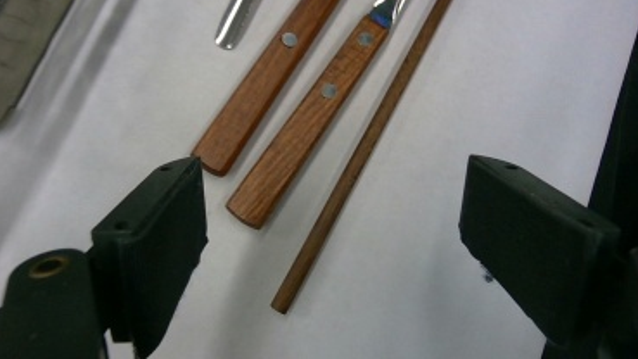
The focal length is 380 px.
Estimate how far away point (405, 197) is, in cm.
15.5
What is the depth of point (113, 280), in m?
0.064
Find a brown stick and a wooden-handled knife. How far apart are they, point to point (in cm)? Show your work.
Brown stick: pixel (303, 264), depth ≈ 14.9 cm
Wooden-handled knife: pixel (222, 144), depth ≈ 14.6 cm
Offset across the image ≈ 5.7 cm
Depth offset = 14.9 − 14.6 = 0.3 cm
Total distance = √(offset across the image² + depth offset²) = √(5.7² + 0.3²) = 5.7 cm
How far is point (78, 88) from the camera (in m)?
0.158
